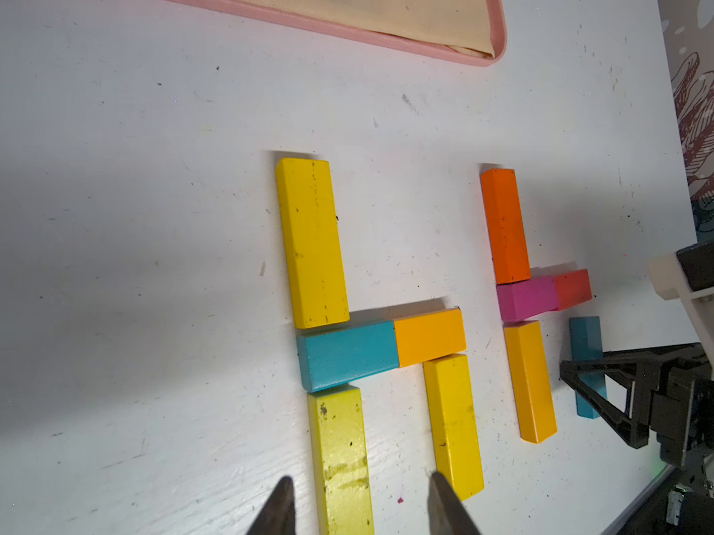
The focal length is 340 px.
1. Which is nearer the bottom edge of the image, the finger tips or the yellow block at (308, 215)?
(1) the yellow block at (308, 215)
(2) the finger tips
2
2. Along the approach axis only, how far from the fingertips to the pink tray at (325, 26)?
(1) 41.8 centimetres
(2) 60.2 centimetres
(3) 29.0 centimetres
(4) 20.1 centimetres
4
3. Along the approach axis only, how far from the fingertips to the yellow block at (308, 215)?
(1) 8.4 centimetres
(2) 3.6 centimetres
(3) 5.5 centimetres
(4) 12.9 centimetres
4
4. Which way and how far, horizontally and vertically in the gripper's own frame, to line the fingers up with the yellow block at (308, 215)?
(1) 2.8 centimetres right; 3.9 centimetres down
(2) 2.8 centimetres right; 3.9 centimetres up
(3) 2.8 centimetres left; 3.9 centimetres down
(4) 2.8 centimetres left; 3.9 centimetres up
4
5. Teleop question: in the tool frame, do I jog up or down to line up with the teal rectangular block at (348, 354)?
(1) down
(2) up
1
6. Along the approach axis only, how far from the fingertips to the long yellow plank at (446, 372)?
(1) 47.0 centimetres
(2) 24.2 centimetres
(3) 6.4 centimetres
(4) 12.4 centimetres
4
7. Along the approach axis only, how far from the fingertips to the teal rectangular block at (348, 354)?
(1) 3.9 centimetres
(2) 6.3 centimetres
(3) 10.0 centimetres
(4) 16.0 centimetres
3
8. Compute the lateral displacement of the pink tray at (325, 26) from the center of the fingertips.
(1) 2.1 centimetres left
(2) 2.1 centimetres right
1
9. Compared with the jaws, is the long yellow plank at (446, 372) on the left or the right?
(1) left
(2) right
2
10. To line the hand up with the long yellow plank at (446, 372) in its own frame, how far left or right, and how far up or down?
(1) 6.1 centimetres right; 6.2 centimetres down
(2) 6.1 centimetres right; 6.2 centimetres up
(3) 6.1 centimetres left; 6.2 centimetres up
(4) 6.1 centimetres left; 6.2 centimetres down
1
